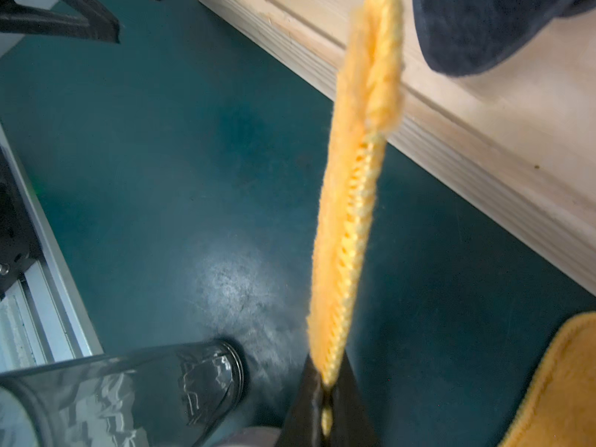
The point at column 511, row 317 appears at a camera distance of 17 cm.
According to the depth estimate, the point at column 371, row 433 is 6 cm from the camera.
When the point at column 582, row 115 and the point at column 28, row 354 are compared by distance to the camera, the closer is the point at column 582, row 115.
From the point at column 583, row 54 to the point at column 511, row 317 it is 22 cm.
